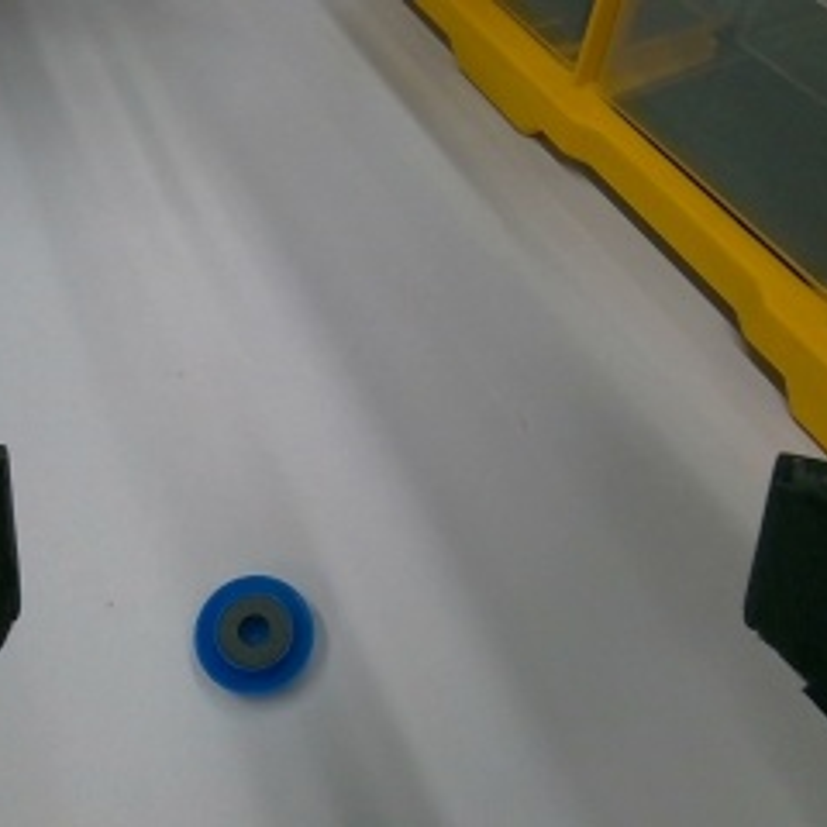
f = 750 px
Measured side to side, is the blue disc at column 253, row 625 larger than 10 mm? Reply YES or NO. YES
